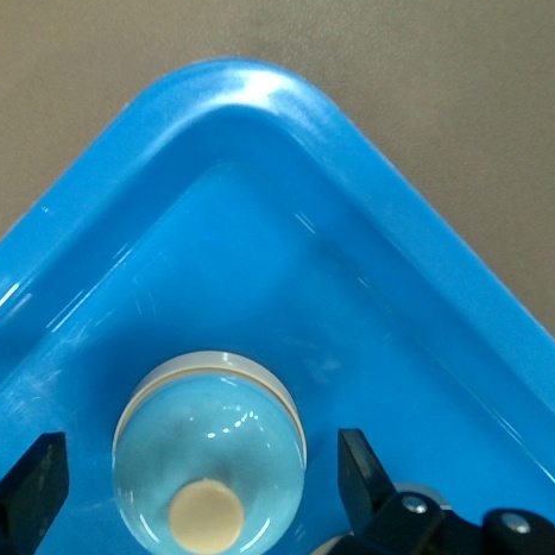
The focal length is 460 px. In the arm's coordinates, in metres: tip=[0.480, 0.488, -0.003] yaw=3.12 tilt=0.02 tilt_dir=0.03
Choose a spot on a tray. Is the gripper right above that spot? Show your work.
Tray: at (243, 96)
Spot straight below the gripper: (203, 439)
Gap right in the picture ≈ 0.016 m
Gap up in the picture ≈ 0.108 m
Picture right, in the arm's axes = (cos(yaw), sin(yaw)) = (cos(3.12), sin(3.12)) = (-1.000, 0.022)
Picture up, in the arm's axes = (-sin(yaw), cos(yaw)) = (-0.022, -1.000)
Move = gap right · picture right + gap up · picture up = 0.016 · (-1.000, 0.022) + 0.108 · (-0.022, -1.000) = (-0.018, -0.108) m
Target = tip + move = (0.480, 0.488) + (-0.018, -0.108) = (0.462, 0.380) m
Distance to move = √((-0.018)² + (-0.108)²) = 0.109 m
Lined up (within 0.02 m)? 0.109 ≥ 0.02, so no
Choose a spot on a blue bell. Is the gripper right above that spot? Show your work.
Blue bell: at (208, 465)
Spot straight below the gripper: (203, 439)
Gap right in the picture ≈ 0.006 m
Gap up in the picture ≈ 0.015 m (measured in the arm's xy plane; from this camera angle, the point appears below the landing spot)
Picture right, in the arm's axes = (cos(yaw), sin(yaw)) = (cos(3.12), sin(3.12)) = (-1.000, 0.022)
Picture up, in the arm's axes = (-sin(yaw), cos(yaw)) = (-0.022, -1.000)
Move = gap right · picture right + gap up · picture up = 0.006 · (-1.000, 0.022) + 0.015 · (-0.022, -1.000) = (-0.006, -0.015) m
Target = tip + move = (0.480, 0.488) + (-0.006, -0.015) = (0.474, 0.473) m
Distance to move = √((-0.006)² + (-0.015)²) = 0.016 m
Lined up (within 0.02 m)? 0.016 < 0.02, so yes
